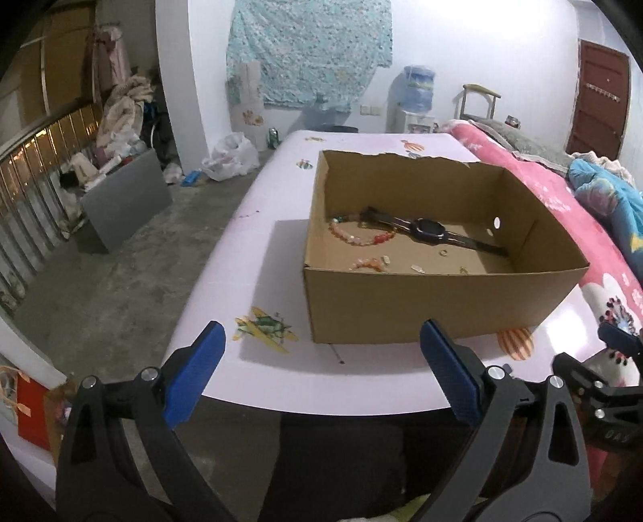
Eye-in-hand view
the pink table located at (257, 249) z distance from camera: 34.3 centimeters
depth difference (the spot at pixel (324, 52) farther than the open cardboard box located at (434, 305)): 130.3 centimeters
the dark watch located at (430, 231) range from camera: 33.8 centimeters
the spot at pixel (343, 245) range from camera: 34.4 centimeters
